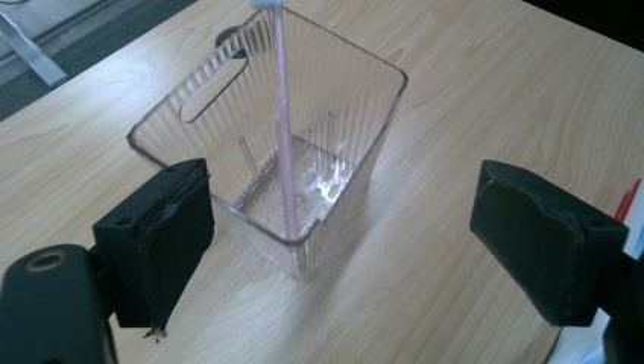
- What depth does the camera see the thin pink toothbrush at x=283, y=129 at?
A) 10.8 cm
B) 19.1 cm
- B)
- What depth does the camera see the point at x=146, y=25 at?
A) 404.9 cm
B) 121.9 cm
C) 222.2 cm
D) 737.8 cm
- B)
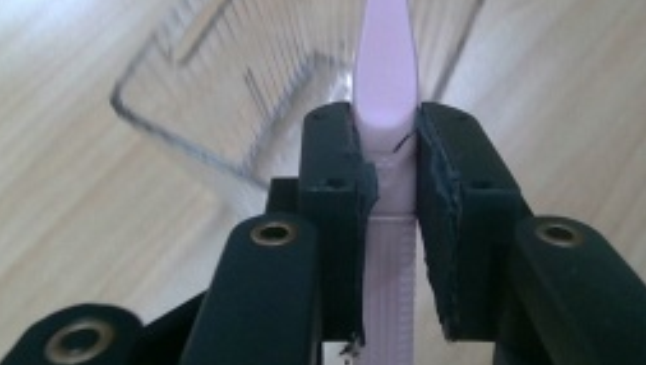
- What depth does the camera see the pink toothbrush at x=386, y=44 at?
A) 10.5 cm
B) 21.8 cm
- A)
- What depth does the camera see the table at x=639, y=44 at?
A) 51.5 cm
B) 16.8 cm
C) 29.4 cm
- C)
